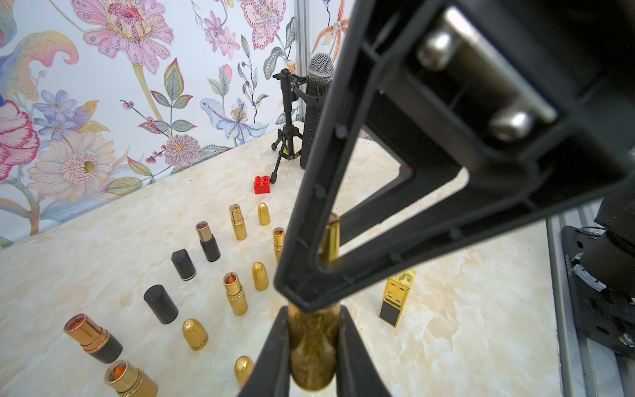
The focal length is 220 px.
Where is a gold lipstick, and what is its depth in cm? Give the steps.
Pixel: (234, 208)
Edges: (233, 204), (242, 239)
Size in pixels = √((242 - 233)² + (239 - 204)²) = 36 px
True size ≈ 5.9 cm
Distance = focal length · true size / size in pixels = 220 · 5.9 / 36 = 36.1 cm
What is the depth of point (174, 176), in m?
0.540
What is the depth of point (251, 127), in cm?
73.1
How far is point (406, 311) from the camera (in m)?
0.279
